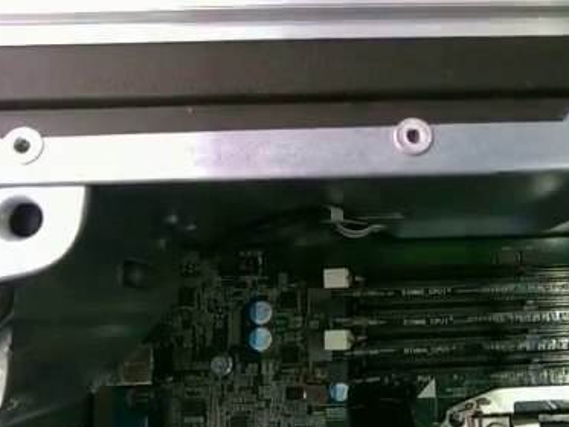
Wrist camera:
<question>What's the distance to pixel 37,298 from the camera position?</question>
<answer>9.8 cm, roughly.</answer>
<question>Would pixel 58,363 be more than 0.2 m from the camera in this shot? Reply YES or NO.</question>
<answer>NO</answer>
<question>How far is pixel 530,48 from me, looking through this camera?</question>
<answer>7.7 cm or so.</answer>
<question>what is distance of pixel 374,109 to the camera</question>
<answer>Somewhere near 7.8 cm.</answer>
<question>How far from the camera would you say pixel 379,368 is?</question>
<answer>Depth: 21.7 cm.</answer>
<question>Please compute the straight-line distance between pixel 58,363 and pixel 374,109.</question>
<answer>Best guess: 8.1 cm.</answer>
